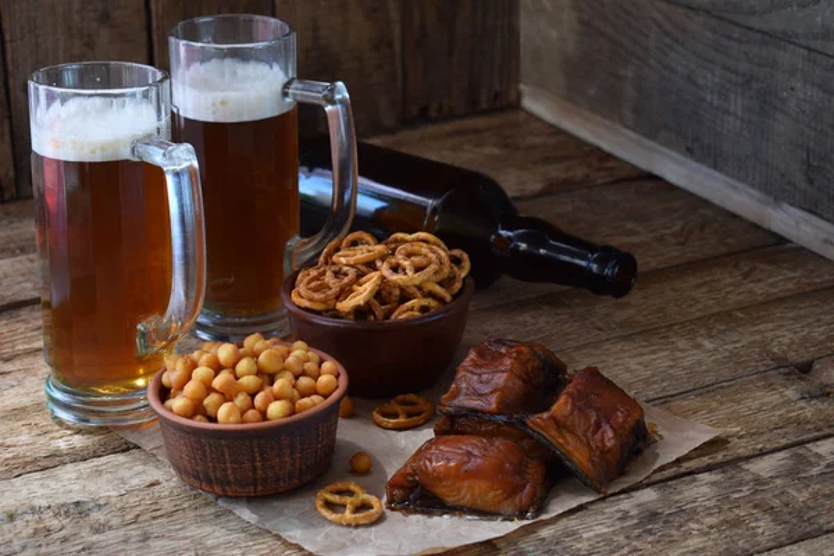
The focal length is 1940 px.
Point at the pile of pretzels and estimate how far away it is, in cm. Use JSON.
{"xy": [382, 277], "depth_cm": 107.8}
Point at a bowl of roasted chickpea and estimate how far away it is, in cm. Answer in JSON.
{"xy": [249, 414], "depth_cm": 97.5}
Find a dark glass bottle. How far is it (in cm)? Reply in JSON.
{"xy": [460, 220], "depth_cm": 122.7}
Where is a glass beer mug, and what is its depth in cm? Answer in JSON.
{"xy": [113, 235], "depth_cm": 102.3}
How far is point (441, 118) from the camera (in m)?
1.59
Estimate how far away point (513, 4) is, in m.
1.58
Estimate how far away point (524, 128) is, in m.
1.57
